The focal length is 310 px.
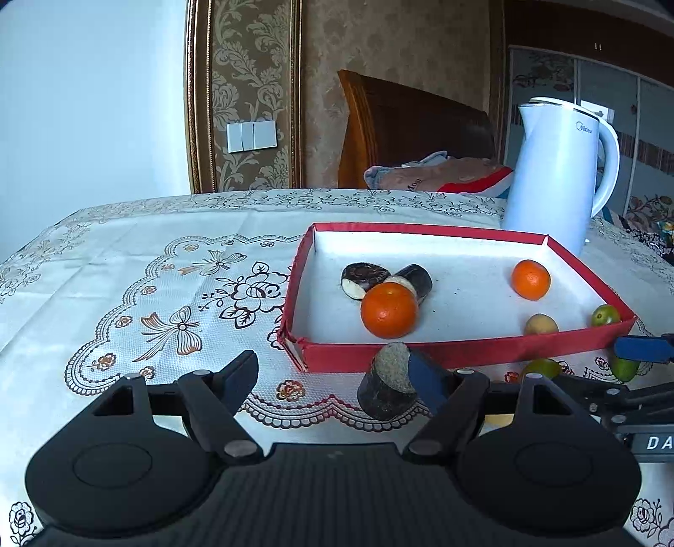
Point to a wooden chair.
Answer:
[405,131]

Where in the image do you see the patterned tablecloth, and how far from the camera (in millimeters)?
[148, 286], 292 millimeters

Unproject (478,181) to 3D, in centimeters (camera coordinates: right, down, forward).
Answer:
(66.9, -45.4, 130.5)

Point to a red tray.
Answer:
(464, 347)

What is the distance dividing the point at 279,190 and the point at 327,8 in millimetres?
939

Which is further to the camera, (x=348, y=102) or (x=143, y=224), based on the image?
(x=348, y=102)

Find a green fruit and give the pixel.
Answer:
(605,316)

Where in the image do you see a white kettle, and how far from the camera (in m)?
(556,177), 0.349 m

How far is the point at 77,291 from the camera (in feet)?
0.900

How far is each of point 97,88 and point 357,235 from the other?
839 millimetres

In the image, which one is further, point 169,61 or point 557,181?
point 169,61

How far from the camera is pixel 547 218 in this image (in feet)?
1.229

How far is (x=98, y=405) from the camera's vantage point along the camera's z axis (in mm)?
66

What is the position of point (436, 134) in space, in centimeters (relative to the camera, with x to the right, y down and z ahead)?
(56.5, -80.4, 154.7)

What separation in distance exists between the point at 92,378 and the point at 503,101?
3580 millimetres

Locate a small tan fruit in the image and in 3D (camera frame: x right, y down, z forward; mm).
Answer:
(541, 325), at (165, 36, 210)

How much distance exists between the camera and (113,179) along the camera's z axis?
699 millimetres

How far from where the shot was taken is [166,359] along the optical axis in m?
0.203

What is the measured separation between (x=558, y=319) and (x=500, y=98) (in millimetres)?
3166

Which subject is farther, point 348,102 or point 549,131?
point 348,102

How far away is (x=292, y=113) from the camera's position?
0.960 metres

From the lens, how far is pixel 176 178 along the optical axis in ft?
2.587

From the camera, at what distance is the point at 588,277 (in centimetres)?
27.4
